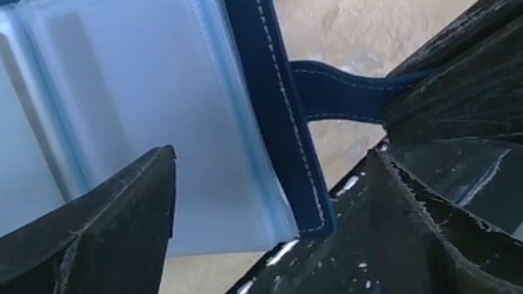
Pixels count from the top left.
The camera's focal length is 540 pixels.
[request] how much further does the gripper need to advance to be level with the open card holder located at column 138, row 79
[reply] Approximately 1.0 inches.
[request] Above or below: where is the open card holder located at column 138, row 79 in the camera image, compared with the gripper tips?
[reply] Above.
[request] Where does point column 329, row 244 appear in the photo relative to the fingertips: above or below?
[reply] Below.
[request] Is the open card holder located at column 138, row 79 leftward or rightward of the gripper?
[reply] Left.
